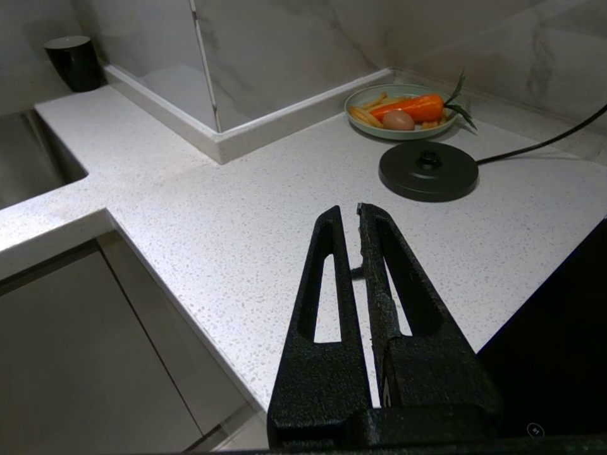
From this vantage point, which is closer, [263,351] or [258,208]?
[263,351]

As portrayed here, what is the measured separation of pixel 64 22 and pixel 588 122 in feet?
3.31

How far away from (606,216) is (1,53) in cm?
110.3

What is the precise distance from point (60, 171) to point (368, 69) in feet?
2.29

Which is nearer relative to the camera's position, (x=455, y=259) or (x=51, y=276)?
(x=455, y=259)

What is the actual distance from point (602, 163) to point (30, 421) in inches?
37.55

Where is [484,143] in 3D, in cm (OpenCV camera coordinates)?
(28.0, -13.0, 61.3)

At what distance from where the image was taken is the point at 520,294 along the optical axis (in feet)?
1.30

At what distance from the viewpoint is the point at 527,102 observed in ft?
2.02

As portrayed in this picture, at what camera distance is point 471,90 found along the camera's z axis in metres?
0.68

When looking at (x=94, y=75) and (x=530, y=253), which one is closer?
(x=530, y=253)

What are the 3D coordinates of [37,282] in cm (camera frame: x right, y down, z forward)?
(-35.8, 7.4, 56.2)

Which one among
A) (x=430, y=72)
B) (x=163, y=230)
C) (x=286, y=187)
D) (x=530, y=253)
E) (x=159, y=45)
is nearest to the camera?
(x=530, y=253)

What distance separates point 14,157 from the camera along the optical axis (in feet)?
2.81

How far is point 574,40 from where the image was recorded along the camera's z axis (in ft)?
1.73

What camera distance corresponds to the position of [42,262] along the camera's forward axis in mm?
553

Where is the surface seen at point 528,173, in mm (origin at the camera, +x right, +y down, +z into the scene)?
(314, -76, 551)

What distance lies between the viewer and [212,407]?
3.178 feet

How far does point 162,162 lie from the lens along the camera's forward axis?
24.99 inches

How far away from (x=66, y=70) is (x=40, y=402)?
0.62m

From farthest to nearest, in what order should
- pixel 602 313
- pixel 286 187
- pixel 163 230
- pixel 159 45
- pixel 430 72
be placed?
1. pixel 430 72
2. pixel 159 45
3. pixel 286 187
4. pixel 163 230
5. pixel 602 313

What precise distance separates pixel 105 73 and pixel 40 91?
5.31 inches

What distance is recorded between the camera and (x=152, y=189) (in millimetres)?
583
